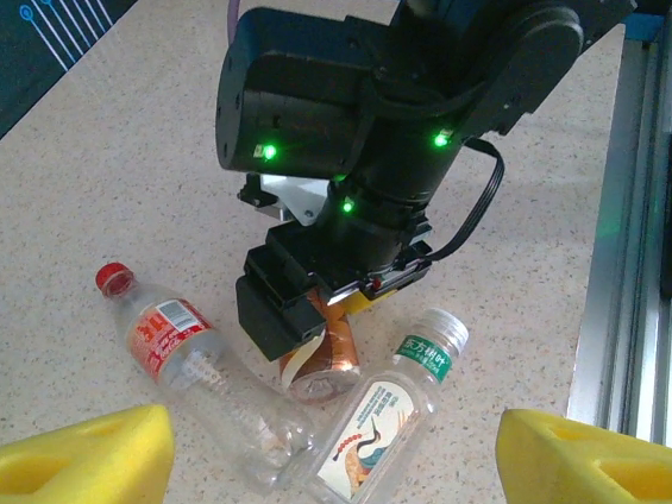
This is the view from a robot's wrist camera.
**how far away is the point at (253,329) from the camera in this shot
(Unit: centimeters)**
About 30.3 cm.

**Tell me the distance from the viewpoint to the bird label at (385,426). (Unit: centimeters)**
About 29.9 cm.

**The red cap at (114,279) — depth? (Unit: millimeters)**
About 404 mm.

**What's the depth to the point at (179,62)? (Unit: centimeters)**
About 63.6 cm.

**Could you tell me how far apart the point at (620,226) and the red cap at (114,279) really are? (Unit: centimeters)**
About 46.7 cm.

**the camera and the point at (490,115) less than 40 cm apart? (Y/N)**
Y.

